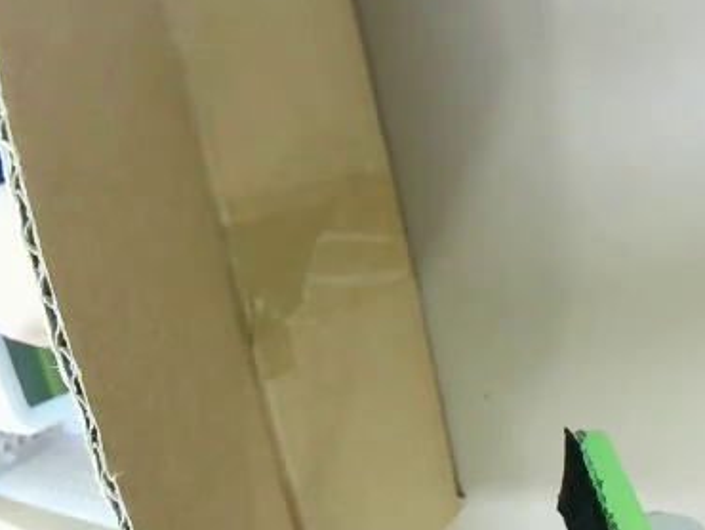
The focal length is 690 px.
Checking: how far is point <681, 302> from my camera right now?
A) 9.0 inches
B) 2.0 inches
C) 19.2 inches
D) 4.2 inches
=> A) 9.0 inches
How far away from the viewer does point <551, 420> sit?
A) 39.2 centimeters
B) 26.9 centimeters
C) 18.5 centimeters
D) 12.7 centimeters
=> B) 26.9 centimeters
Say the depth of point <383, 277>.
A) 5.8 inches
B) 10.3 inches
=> B) 10.3 inches
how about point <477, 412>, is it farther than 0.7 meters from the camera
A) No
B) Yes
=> A) No
